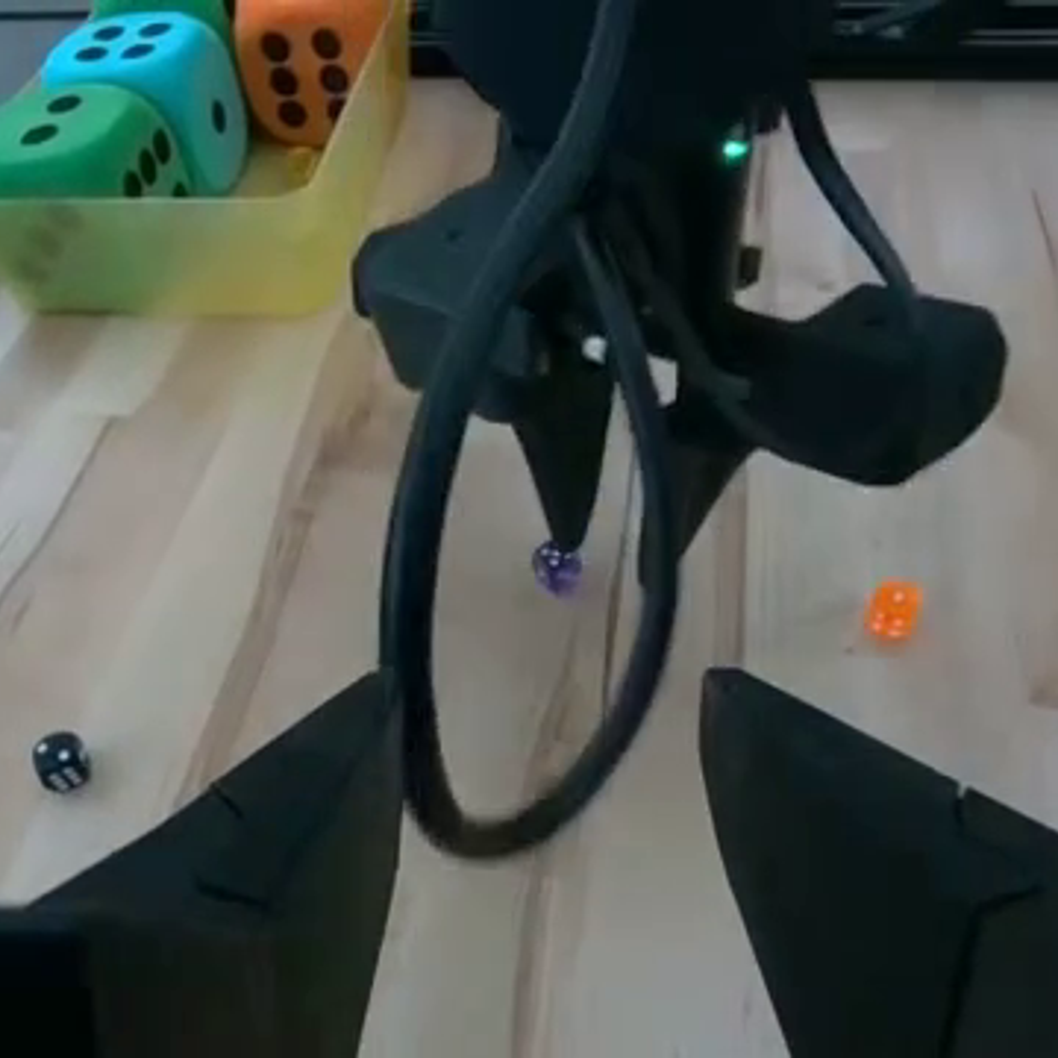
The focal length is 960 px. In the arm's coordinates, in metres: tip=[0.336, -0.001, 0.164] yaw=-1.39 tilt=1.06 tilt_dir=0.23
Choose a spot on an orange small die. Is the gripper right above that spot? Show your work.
Orange small die: pixel (891, 615)
Where the gripper would land: below the picture
Error right in the picture ≈ 0.114 m
Error up in the picture ≈ 0.128 m
Picture right, in the arm's axes = (cos(yaw), sin(yaw)) = (cos(-1.39), sin(-1.39)) = (0.180, -0.984)
Picture up, in the arm's axes = (-sin(yaw), cos(yaw)) = (0.984, 0.180)
Move = error right · picture right + error up · picture up = 0.114 · (0.180, -0.984) + 0.128 · (0.984, 0.180) = (0.146, -0.089) m
Goal = tip + move = (0.336, -0.001) + (0.146, -0.089) = (0.482, -0.090) m
Distance to move = √(0.146² + (-0.089)²) = 0.171 m
Lined up (within 0.02 m)? 0.171 ≥ 0.02, so no
